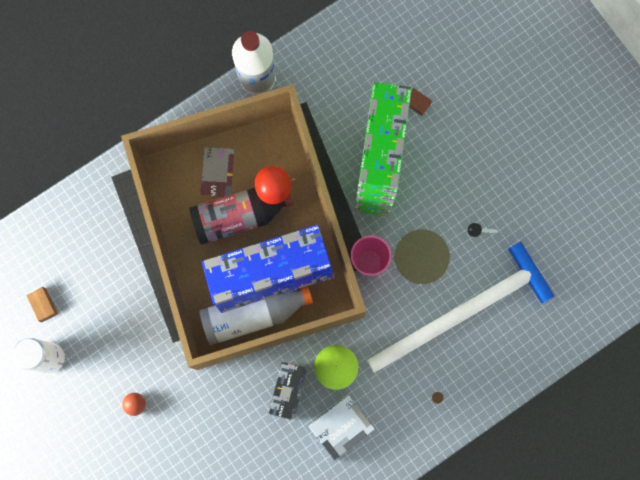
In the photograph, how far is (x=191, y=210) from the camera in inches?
69.98

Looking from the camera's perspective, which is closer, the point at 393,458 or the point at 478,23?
the point at 393,458

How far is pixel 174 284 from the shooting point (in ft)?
5.767

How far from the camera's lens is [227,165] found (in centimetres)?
184.9

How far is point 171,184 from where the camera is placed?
1845 millimetres

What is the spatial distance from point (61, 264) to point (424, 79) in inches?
28.37

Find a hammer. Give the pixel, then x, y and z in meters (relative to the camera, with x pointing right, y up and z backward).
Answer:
(470,308), at (0.256, -0.117, -1.783)

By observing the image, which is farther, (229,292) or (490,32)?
(490,32)

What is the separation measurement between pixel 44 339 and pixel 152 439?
0.837 ft

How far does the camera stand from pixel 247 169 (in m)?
1.849

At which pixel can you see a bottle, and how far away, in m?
(254, 63), 1.731 m

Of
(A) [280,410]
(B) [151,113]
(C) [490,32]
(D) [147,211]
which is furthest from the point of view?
(B) [151,113]

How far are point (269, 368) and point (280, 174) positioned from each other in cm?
33.5

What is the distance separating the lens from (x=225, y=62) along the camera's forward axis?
2.866m

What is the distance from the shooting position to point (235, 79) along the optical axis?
6.165ft

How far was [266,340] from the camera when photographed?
5.518ft

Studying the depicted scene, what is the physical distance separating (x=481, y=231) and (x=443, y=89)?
26.6cm

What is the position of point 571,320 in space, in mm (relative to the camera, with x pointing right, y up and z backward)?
(434, -139, -1804)

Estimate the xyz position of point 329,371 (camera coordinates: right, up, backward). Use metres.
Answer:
(0.016, -0.217, -1.726)
